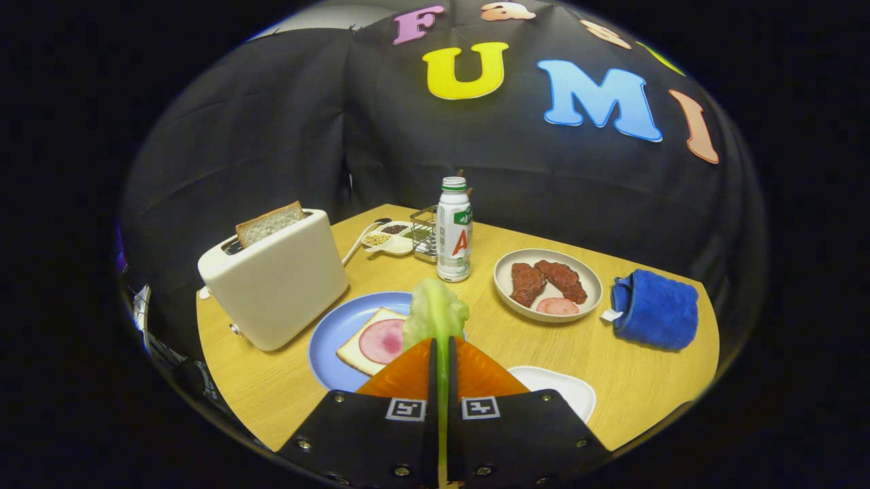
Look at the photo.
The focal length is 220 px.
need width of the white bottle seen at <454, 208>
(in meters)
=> 0.059
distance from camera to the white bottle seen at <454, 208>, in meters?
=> 0.346
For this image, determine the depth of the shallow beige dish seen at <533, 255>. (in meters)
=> 0.460
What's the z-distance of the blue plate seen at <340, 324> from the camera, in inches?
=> 11.7
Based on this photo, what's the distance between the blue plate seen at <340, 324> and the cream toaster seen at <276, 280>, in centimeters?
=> 12.3
